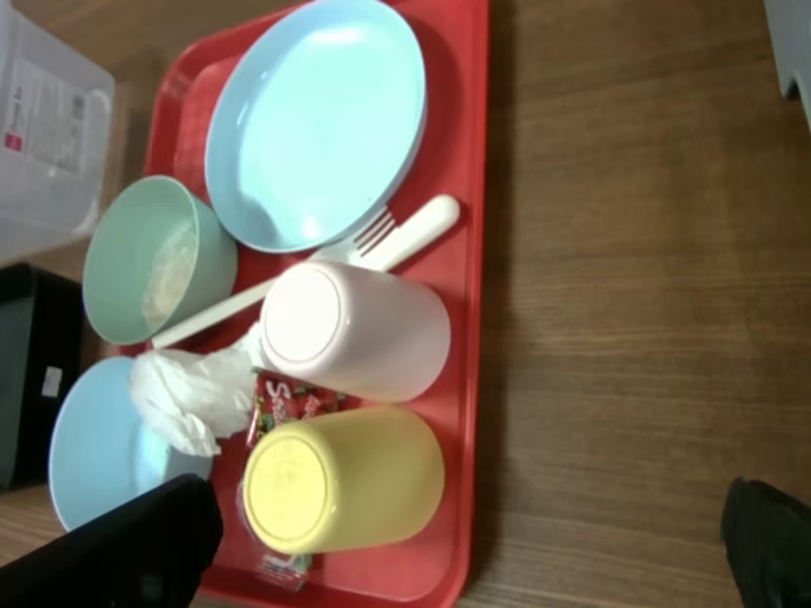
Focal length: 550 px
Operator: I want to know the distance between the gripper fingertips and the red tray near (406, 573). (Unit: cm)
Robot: 23.6
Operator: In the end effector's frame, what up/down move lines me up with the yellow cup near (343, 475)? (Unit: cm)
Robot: 9.4 down
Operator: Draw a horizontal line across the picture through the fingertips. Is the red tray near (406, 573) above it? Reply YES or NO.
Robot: NO
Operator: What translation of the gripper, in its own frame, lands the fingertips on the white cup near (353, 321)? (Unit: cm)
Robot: 5.3 to the left, 3.9 down and 14.8 forward
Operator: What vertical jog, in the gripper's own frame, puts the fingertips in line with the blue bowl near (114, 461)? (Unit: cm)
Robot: 19.6 down
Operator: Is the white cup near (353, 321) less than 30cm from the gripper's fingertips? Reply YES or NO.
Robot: YES
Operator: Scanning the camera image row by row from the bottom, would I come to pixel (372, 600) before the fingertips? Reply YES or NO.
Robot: YES
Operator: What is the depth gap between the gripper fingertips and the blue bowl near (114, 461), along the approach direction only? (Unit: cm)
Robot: 23.5
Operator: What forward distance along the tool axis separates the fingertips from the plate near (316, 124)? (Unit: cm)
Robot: 33.5
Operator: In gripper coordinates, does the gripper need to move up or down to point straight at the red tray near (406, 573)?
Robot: down
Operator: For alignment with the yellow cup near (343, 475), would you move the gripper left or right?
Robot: left
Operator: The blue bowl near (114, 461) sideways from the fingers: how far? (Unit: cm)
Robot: 25.9 to the left
